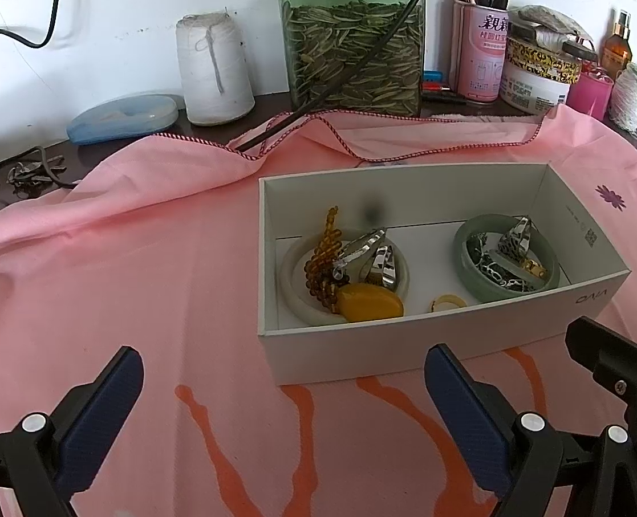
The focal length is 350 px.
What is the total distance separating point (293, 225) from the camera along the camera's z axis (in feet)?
0.659

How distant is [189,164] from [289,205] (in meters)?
0.086

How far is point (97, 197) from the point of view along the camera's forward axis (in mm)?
210

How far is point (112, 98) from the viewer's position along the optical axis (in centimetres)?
34.6

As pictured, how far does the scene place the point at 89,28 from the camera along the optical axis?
27.3 cm

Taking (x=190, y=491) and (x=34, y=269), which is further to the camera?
(x=34, y=269)

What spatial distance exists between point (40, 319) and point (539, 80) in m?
0.516

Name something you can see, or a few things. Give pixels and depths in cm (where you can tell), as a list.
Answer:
- small yellow ring (449, 301)
- pale bangle (301, 302)
- white cardboard box (417, 344): 13.4 cm
- green glass jar (352, 34)
- blue lidded case (124, 119): 32.8 cm
- amber stone (369, 303): 15.8 cm

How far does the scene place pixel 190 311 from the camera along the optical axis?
0.178m

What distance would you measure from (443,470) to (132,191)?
24.3 centimetres

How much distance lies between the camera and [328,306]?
6.42 inches

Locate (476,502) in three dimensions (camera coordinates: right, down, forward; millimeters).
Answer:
(68, 101, 109)

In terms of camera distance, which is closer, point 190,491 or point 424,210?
point 190,491

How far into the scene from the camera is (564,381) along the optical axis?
140 millimetres

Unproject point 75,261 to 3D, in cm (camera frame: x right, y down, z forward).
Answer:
(-17.1, 0.3, 20.5)

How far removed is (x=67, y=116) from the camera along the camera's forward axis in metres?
0.346

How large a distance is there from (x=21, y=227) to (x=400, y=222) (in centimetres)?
27.6

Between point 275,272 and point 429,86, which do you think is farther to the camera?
point 429,86
